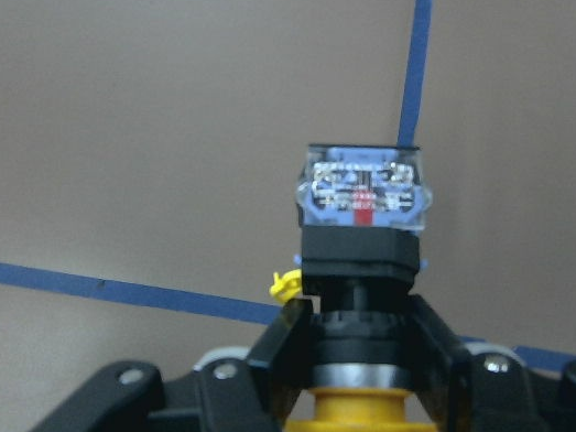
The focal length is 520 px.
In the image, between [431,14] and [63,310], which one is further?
[431,14]

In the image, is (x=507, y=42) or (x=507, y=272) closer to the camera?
(x=507, y=272)

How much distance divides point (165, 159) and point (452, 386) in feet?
0.651

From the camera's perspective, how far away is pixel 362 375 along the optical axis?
0.416ft

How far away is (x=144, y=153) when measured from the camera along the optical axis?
268mm

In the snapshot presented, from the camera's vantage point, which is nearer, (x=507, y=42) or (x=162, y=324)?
(x=162, y=324)

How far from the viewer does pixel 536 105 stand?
10.75 inches

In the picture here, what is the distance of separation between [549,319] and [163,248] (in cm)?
19.5

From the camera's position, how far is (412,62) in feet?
0.912

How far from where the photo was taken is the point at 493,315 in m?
0.252

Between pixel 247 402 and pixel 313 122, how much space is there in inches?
7.66

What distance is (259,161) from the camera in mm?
267

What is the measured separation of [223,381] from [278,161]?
17.0 centimetres

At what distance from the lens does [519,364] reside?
109mm

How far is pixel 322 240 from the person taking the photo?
0.138 m

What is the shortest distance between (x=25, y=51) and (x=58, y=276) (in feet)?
0.401

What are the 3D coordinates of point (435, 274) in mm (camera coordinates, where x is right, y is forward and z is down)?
(74, 256, 30)

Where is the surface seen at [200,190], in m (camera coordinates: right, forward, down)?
(-0.044, 0.264, -0.013)

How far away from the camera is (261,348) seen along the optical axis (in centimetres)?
12.4

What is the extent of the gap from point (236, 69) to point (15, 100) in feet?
0.376

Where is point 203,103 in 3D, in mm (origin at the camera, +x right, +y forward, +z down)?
(-45, 273, -60)
